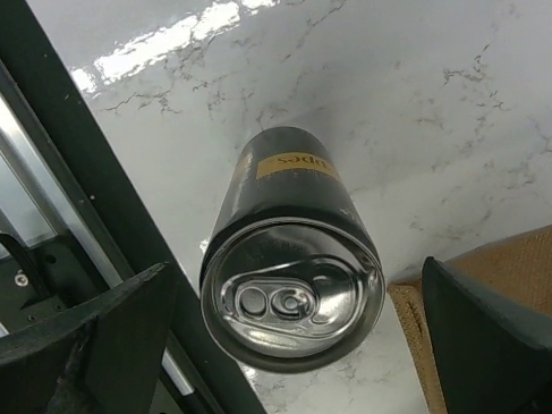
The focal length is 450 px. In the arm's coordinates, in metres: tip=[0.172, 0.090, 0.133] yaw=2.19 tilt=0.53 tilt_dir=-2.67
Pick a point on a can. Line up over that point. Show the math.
Can: at (293, 289)
Where the gripper would land: (296, 274)
Error right in the image ≈ -0.002 m
Error up in the image ≈ 0.005 m, after correcting for the viewing angle (in raw pixels, the point is below the landing spot)
Image right, in the arm's axes = (cos(yaw), sin(yaw)) = (cos(2.19), sin(2.19)) = (-0.580, 0.814)
Image up, in the arm's axes = (-sin(yaw), cos(yaw)) = (-0.814, -0.580)
Move = error right · image right + error up · image up = -0.002 · (-0.580, 0.814) + 0.005 · (-0.814, -0.580) = (-0.003, -0.005) m
New position = tip + move = (0.172, 0.090) + (-0.003, -0.005) = (0.169, 0.085) m
Distance to move = √((-0.003)² + (-0.005)²) = 0.006 m
Lined up already (within 0.02 m)? 0.006 < 0.02, so yes
